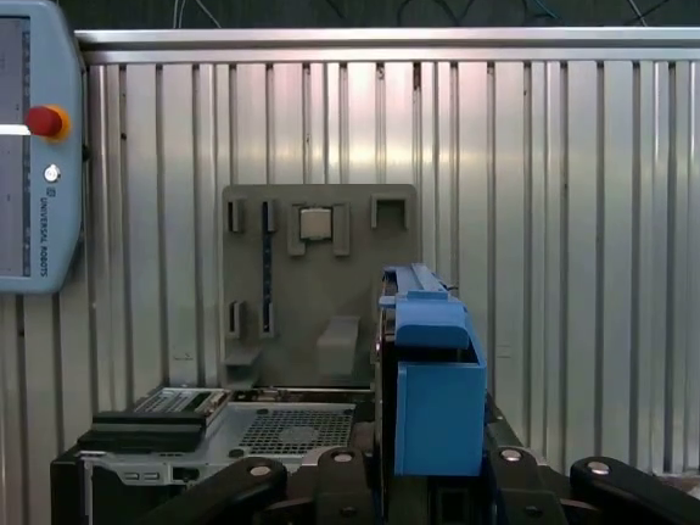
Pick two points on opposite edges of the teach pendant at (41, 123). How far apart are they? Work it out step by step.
Physical size ≈ 29.2 cm
Edges: (41, 292), (42, 0)
Apparent size = √((42 - 41)² + (292 - 0)²) = 292 px
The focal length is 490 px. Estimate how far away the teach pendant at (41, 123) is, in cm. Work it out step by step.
Distance from the camera = focal length × physical size / apparent size = 490 × 29.2 / 292 = 49.0 cm
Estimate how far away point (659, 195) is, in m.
0.529
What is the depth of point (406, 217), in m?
0.490
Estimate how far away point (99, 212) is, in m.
0.524
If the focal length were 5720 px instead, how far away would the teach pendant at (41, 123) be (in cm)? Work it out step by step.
Distance from the camera = focal length × physical size / apparent size = 5720 × 29.2 / 292 = 572.0 cm
